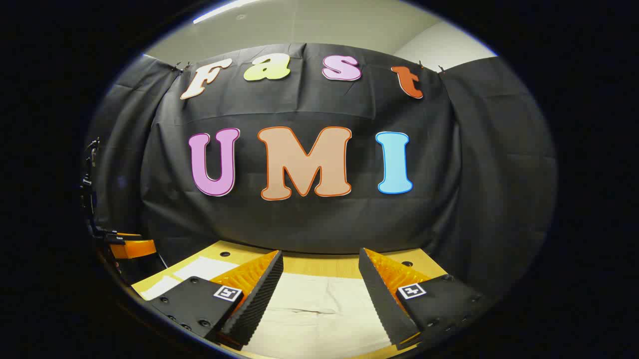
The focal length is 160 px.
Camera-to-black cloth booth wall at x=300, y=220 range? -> Approx. 23.5 inches
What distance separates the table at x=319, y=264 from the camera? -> Approx. 22.5 inches
